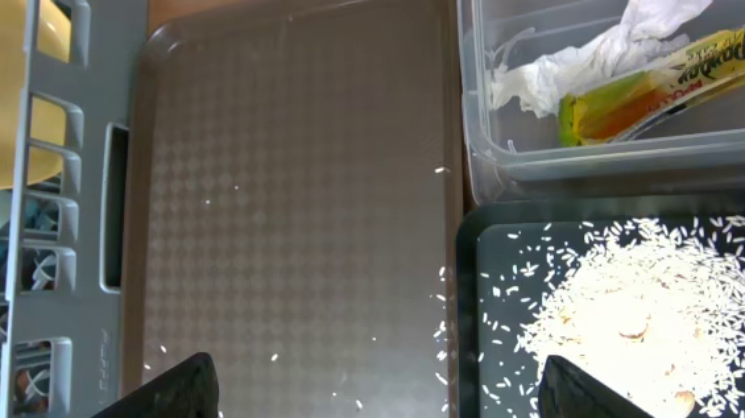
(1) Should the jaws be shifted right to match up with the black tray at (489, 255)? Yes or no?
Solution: Yes.
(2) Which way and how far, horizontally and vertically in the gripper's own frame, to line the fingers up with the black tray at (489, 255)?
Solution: Right 0.079 m, down 0.063 m.
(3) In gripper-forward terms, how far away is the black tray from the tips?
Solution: About 0.191 m.
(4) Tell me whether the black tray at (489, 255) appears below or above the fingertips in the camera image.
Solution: Above.
